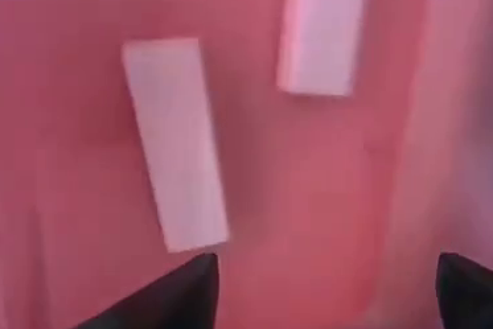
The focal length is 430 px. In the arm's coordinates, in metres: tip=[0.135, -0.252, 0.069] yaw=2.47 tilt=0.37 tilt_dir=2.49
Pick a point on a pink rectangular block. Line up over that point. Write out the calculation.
Pink rectangular block: pixel (164, 72)
Spot straight below the gripper: (247, 185)
Gap right in the image ≈ -0.031 m
Gap up in the image ≈ 0.047 m
Image right, in the arm's axes = (cos(yaw), sin(yaw)) = (cos(2.47), sin(2.47)) = (-0.783, 0.622)
Image up, in the arm's axes = (-sin(yaw), cos(yaw)) = (-0.622, -0.783)
Move = gap right × image right + gap up × image up = -0.031 × (-0.783, 0.622) + 0.047 × (-0.622, -0.783) = (-0.005, -0.056) m
Goal = tip + move = (0.135, -0.252) + (-0.005, -0.056) = (0.130, -0.308) m
Length of the move = √((-0.005)² + (-0.056)²) = 0.056 m
Lined up before the move (within 0.02 m)? 0.056 ≥ 0.02, so no
